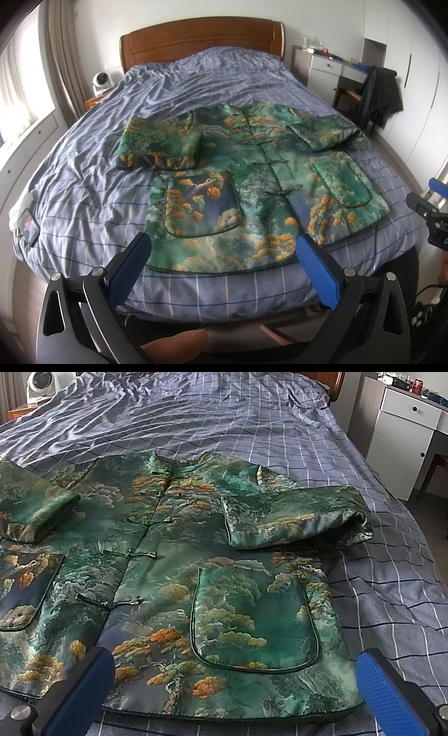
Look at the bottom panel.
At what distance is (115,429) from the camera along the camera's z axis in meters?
0.866

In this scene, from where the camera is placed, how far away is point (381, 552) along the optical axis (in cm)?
47.8

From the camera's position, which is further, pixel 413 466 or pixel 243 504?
pixel 413 466

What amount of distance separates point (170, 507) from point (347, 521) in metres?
0.291

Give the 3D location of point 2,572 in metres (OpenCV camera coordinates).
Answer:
(-0.319, 0.025, 0.344)

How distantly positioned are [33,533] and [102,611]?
0.204 meters

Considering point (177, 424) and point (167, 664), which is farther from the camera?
point (177, 424)

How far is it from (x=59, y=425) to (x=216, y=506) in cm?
86.4

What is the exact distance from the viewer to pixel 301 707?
0.780 ft

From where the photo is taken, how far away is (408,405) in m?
1.326

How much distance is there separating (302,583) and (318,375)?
69.73 inches

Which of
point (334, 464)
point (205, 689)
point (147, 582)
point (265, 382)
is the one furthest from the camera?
point (265, 382)

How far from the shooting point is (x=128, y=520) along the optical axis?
0.473 m

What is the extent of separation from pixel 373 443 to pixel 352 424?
1.337 feet

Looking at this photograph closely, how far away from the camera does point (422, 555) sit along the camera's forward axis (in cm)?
48.8

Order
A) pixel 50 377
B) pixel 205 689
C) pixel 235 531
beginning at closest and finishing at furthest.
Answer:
pixel 205 689, pixel 235 531, pixel 50 377

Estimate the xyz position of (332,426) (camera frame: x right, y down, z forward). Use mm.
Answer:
(467, -557, 1164)

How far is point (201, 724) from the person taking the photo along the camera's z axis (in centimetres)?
23.3

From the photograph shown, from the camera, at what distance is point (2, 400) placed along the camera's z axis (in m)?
1.623

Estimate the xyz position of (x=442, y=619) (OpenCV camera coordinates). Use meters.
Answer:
(0.326, 0.097, 0.355)

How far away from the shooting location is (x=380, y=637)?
13.47 inches

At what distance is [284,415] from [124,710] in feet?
4.264

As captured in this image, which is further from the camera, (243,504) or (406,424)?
(406,424)
